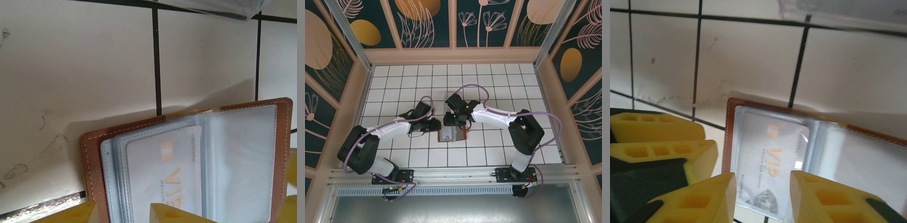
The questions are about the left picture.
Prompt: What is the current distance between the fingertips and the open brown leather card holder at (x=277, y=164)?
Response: Something like 0.144 meters.

